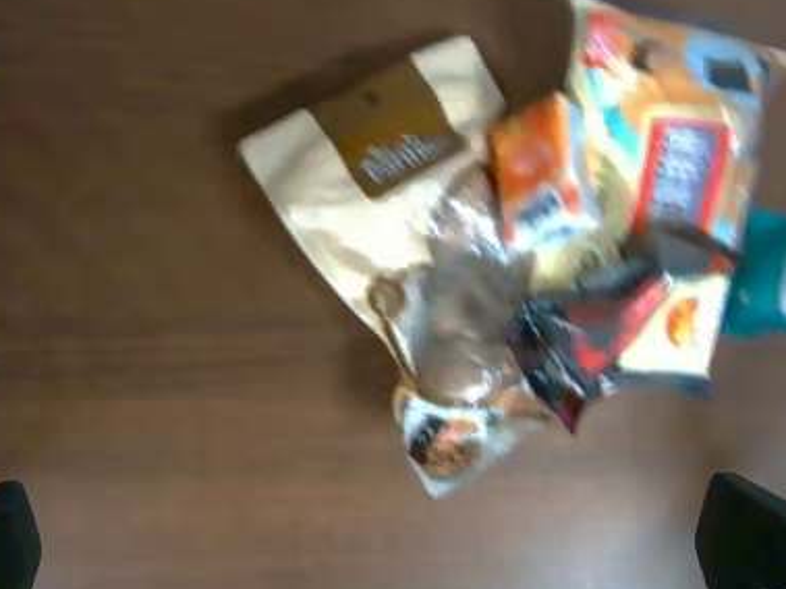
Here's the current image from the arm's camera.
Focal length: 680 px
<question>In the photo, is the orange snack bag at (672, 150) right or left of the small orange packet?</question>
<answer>right</answer>
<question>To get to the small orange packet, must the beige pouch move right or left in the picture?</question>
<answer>right</answer>
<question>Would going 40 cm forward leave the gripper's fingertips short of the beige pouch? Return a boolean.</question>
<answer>false</answer>
